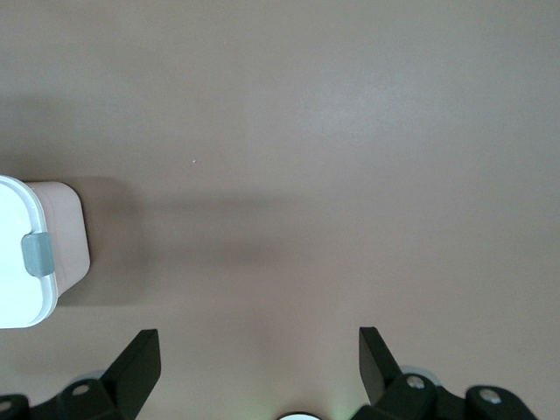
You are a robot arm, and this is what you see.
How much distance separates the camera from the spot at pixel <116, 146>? 61.9 cm
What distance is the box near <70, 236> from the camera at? 58.6 cm
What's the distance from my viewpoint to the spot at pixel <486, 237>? 60.9 cm
